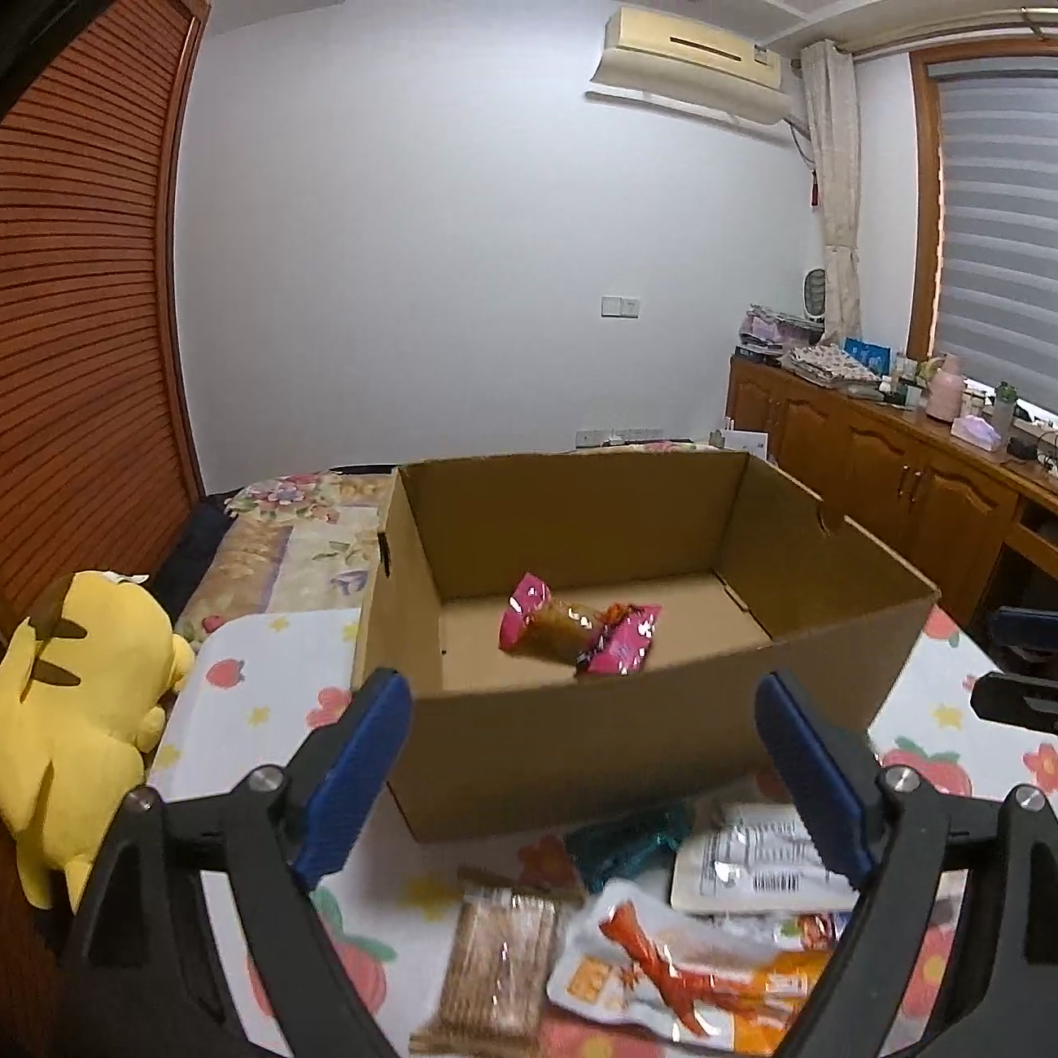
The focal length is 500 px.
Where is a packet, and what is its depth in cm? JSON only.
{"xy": [610, 644], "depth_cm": 33.9}
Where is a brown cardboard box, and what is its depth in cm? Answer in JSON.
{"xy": [515, 744], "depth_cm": 19.0}
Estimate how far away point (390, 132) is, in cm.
134.4
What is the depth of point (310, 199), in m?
1.38
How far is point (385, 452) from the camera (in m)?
2.01
